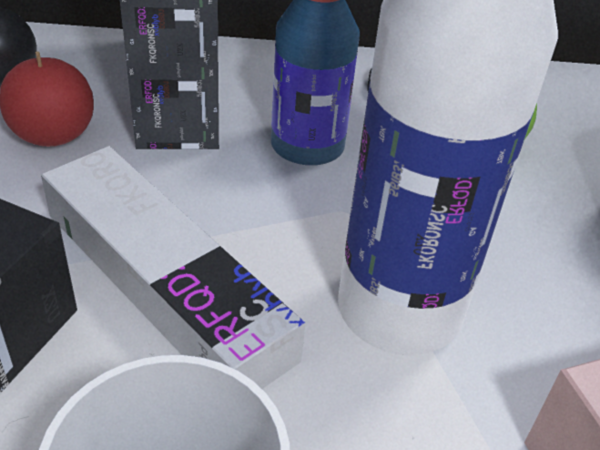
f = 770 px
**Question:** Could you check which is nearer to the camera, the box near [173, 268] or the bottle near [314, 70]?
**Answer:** box

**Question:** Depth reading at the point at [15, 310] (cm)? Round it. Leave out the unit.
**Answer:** 38

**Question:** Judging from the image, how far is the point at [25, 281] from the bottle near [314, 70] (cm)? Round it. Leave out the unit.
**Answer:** 22

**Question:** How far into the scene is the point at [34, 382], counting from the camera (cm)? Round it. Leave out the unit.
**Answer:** 40

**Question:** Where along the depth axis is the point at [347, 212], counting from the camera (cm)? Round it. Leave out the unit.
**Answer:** 51

